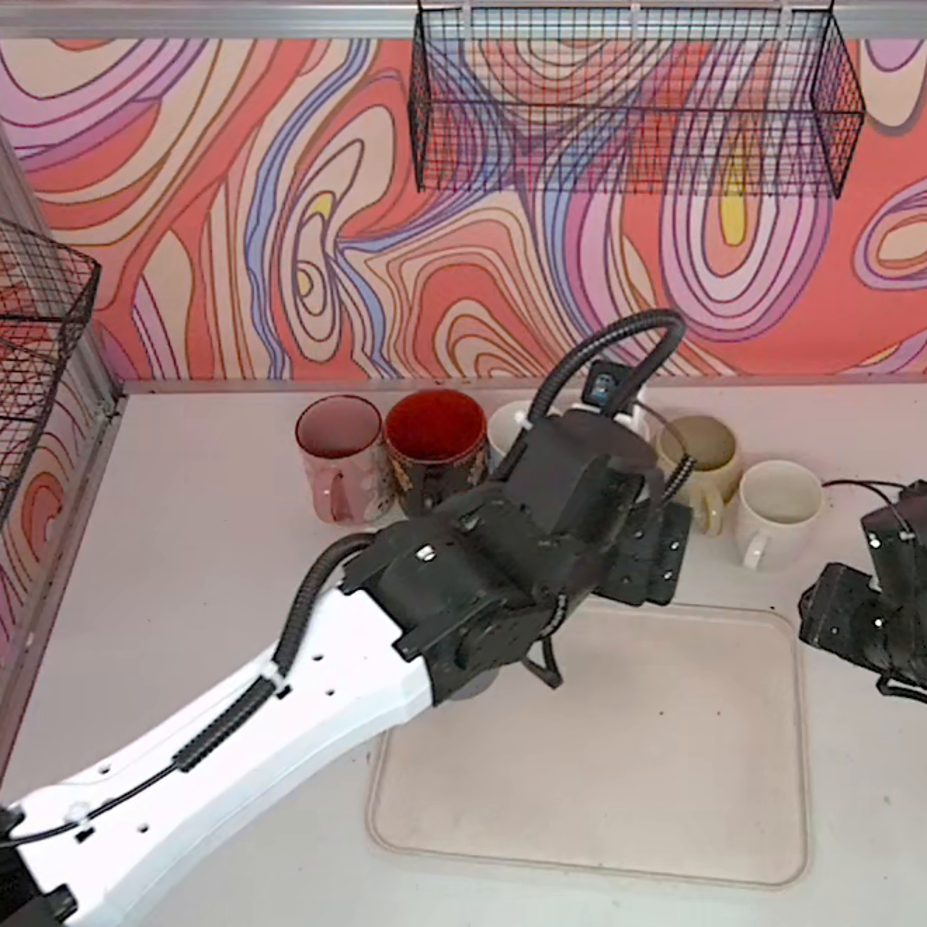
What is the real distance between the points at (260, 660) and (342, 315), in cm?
77.8
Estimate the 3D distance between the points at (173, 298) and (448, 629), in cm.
83.6
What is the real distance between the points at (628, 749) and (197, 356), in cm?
70.1
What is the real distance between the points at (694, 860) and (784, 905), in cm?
8.1
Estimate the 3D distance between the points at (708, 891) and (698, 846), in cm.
3.6
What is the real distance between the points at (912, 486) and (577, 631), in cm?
36.7
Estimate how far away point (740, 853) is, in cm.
87.8
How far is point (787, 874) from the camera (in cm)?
86.0
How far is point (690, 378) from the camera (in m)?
1.269
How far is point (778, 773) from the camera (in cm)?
91.9
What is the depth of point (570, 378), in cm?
52.1
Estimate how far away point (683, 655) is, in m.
1.004
